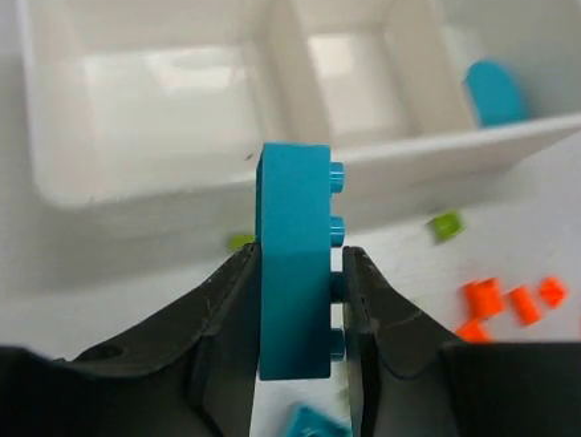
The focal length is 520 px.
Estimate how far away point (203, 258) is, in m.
0.303
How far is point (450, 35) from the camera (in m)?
0.397
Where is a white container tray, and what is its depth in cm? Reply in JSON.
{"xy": [186, 45], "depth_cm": 34.0}
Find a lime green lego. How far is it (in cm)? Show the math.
Location: (445, 226)
Opposite edges: (432, 233), (461, 219)
Size in the image = √((461 - 432)² + (233 - 219)²) = 32 px
Physical size ≈ 2.1 cm
Depth = focal length · physical size / size in the image = 520 · 2.1 / 32 = 34.1 cm
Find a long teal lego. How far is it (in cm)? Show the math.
Location: (297, 178)
Opposite edges: (299, 145), (299, 377)
Size in the image = 377 - 145 = 232 px
Physical size ≈ 6.2 cm
Depth = focal length · physical size / size in the image = 520 · 6.2 / 232 = 13.9 cm
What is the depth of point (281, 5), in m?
0.315
